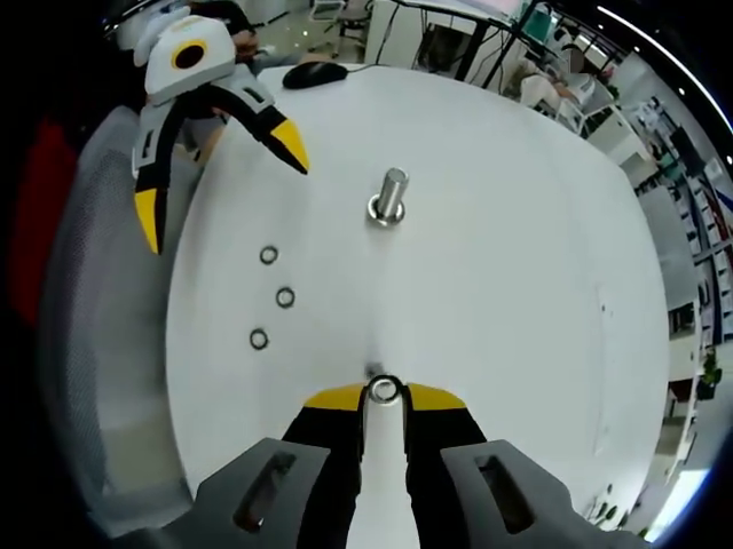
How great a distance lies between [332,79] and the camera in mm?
303

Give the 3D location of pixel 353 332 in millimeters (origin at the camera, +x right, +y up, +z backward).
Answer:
(-19, -46, -209)

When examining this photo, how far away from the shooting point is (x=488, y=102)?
357 millimetres

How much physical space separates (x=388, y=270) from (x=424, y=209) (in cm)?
8.2

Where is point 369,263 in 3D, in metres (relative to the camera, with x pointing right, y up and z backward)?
(-0.006, 0.015, -0.228)

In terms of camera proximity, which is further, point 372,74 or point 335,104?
point 372,74

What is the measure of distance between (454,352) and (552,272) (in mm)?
184

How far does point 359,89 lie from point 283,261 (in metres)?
0.313

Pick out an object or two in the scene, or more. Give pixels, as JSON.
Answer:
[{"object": "washer", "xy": [375, 390]}]

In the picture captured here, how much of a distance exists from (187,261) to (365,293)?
195 millimetres

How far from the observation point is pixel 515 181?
0.295 metres

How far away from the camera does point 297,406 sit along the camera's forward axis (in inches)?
7.24

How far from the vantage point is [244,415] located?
173 mm

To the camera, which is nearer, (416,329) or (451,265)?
(416,329)

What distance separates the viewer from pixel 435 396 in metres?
0.091

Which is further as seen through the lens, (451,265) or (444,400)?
(451,265)

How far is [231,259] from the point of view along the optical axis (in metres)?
0.210

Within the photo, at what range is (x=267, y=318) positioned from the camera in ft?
0.660
